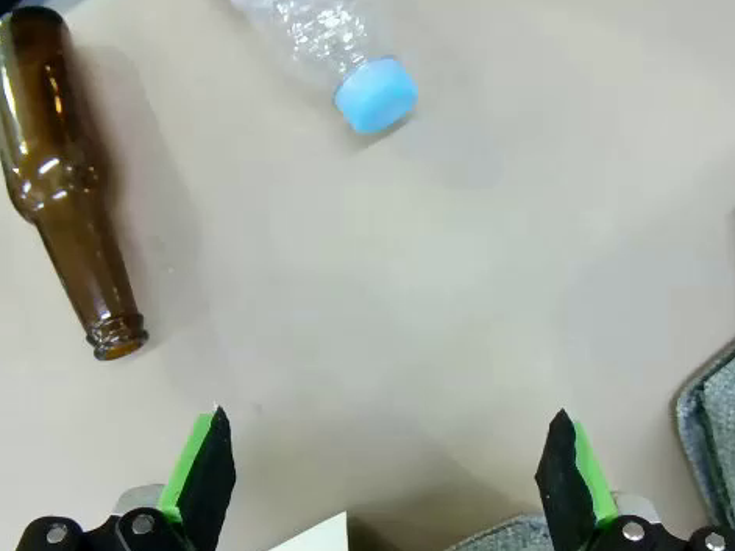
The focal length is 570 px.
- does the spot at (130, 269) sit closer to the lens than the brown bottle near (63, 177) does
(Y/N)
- N
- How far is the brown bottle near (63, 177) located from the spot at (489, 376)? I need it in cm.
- 20.6 cm
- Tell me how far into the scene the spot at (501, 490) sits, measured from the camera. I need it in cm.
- 22.7 cm
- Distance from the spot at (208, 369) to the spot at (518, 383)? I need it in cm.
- 13.8 cm
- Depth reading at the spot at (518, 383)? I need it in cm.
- 23.2 cm
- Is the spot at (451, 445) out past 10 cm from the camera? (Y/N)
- Y
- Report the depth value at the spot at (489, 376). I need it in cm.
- 23.4 cm
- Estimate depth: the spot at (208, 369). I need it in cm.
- 24.9 cm
